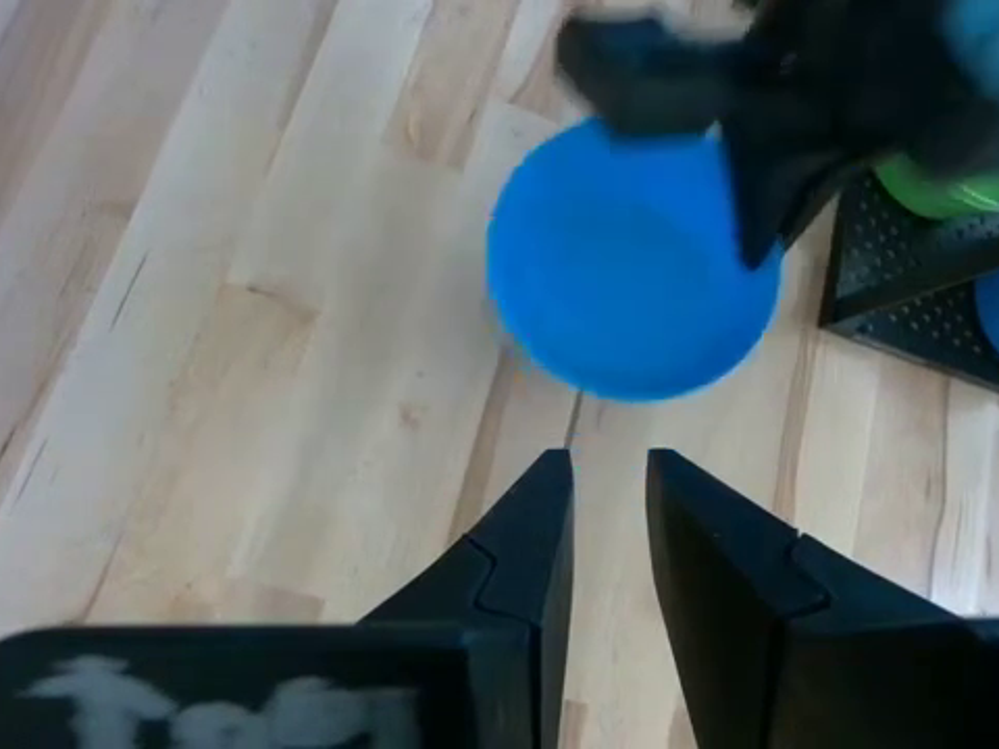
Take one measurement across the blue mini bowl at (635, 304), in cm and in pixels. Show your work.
Real size ≈ 11.9 cm
Opposite edges: (556, 135), (696, 386)
Apparent size = √((696 - 556)² + (386 - 135)²) = 287 px
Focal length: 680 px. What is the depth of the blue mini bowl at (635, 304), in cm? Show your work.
Depth = focal length × real size / apparent size = 680 × 11.9 / 287 = 28.2 cm
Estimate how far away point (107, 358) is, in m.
0.289
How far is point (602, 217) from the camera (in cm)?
29.6
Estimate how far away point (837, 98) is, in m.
0.211
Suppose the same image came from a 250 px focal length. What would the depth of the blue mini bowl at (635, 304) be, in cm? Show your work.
Depth = focal length × real size / apparent size = 250 × 11.9 / 287 = 10.4 cm
